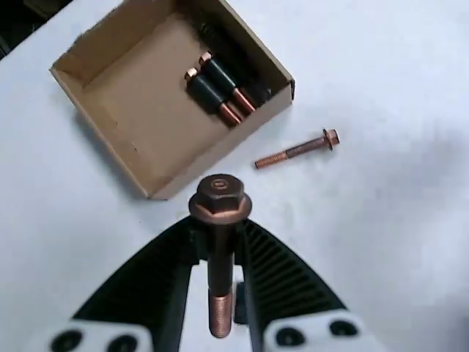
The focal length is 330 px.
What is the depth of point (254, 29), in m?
0.316
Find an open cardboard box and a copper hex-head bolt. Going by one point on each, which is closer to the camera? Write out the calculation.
Open cardboard box: pixel (125, 103), depth ≈ 33.1 cm
Copper hex-head bolt: pixel (220, 253), depth ≈ 12.8 cm
Depths: 12.8 < 33.1
Answer: copper hex-head bolt
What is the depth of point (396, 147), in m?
0.284
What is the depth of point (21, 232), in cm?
33.9
